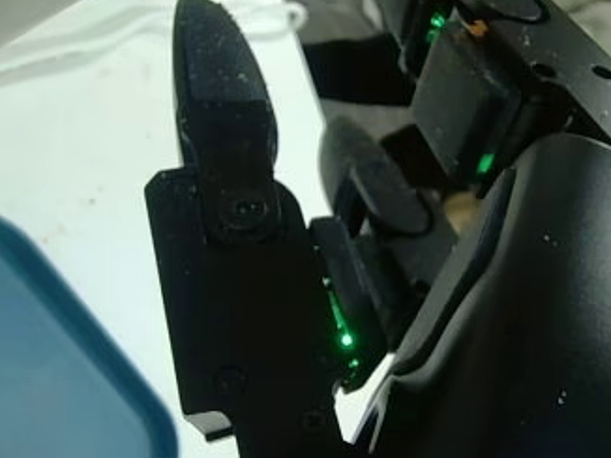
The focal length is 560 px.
Camera distance of the point at x=233, y=316? No need to be exact.
Answer:
About 80mm.
How much distance lies between the point at x=218, y=340 and the point at x=60, y=25, point to point? No need to be exact.
Answer:
About 267mm.
Could you estimate how far the point at x=218, y=340 is from the camera? No need to be exact.
Answer:
About 78mm.
distance camera the point at x=57, y=290
No need to be exact.
Answer:
About 246mm.
camera to the point at x=6, y=455 distance pls
No need to be exact.
Answer:
About 221mm.
Work out how far the point at x=267, y=241 is from the camera's viewpoint. No need to be exact.
Answer:
About 85mm.
